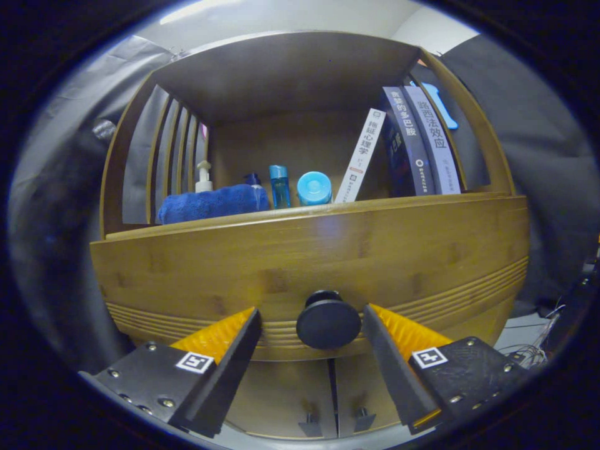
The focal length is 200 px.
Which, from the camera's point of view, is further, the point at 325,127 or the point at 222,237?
the point at 325,127

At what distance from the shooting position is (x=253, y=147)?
542mm

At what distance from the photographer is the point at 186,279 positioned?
0.162 meters

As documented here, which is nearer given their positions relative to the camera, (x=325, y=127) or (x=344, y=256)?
(x=344, y=256)

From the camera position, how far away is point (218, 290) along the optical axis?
16.1cm

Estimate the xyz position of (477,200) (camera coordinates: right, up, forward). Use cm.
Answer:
(18.3, 3.2, 15.3)

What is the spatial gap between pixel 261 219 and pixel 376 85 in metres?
0.535

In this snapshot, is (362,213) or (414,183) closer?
(362,213)

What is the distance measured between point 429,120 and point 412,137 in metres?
0.050

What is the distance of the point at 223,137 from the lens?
21.45 inches

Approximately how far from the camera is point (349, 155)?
0.537 metres

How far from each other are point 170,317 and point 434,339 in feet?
0.757

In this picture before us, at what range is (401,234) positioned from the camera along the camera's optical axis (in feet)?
0.503

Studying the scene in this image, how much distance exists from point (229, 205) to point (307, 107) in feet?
1.486

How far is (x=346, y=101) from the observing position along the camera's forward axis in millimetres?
489

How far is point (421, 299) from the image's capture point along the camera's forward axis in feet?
0.498

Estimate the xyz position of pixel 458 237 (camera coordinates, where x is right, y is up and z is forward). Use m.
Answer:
(0.150, -0.012, 0.152)

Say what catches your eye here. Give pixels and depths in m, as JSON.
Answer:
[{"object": "wooden cabinet", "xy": [307, 249], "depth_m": 0.157}, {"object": "round black knob", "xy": [328, 320], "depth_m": 0.126}, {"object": "blue towel", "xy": [213, 203], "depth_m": 0.280}, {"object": "slim blue bottle", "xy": [279, 185], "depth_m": 0.452}, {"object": "white pump bottle", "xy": [202, 179], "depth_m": 0.450}, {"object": "round blue cap", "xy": [315, 189], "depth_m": 0.183}]
